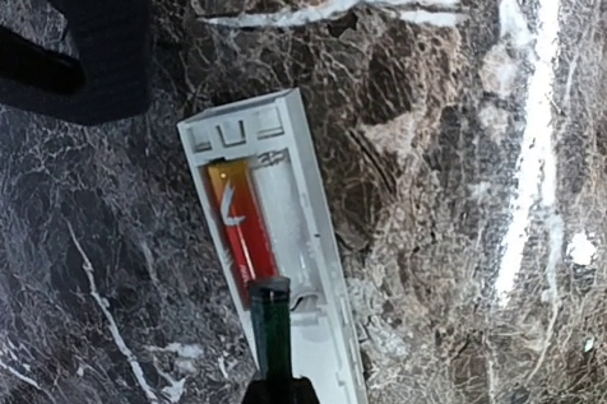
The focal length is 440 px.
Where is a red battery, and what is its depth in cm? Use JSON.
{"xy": [228, 176], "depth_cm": 10.9}
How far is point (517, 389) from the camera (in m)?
0.130
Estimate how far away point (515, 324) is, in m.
0.123
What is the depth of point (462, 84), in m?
0.108
